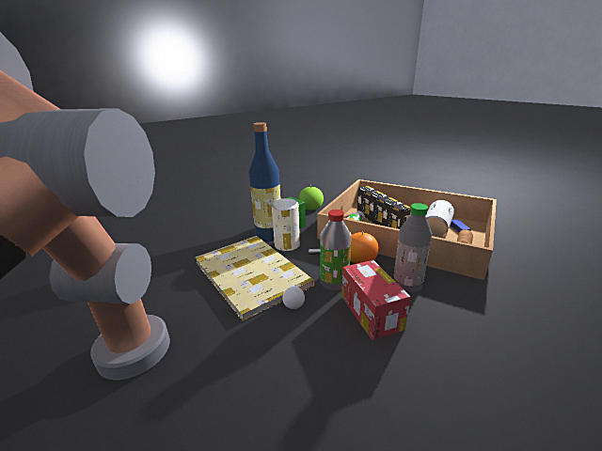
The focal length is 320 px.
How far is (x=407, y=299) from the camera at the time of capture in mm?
523

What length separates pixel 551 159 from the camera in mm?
1448

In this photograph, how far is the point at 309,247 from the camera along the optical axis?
81.6 centimetres

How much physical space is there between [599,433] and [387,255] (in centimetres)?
45.0

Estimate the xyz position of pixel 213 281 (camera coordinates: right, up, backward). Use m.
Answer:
(-0.189, -0.121, -0.683)

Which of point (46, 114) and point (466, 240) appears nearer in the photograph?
point (46, 114)

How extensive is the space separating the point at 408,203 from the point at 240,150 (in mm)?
1089

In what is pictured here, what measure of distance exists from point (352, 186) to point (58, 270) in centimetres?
77.3

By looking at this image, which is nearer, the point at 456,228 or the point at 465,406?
the point at 465,406

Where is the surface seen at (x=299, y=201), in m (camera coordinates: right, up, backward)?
(-0.004, 0.068, -0.892)

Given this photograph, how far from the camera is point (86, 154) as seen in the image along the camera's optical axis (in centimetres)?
21.2

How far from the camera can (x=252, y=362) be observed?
50.6 cm

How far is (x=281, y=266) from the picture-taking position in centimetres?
71.5

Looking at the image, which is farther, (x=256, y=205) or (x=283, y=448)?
(x=256, y=205)

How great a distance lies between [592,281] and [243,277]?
0.735 meters

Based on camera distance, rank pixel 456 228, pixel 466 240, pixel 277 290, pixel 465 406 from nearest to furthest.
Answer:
pixel 465 406, pixel 277 290, pixel 466 240, pixel 456 228

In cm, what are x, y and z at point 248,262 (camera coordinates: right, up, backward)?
(-12.1, -8.6, -73.2)

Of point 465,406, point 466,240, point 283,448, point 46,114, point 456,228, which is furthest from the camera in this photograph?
point 456,228

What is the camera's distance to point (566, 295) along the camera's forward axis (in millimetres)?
625

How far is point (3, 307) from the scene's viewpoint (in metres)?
0.642

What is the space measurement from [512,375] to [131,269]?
579mm

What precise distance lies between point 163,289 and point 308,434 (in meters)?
0.431

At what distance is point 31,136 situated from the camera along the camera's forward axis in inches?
8.55
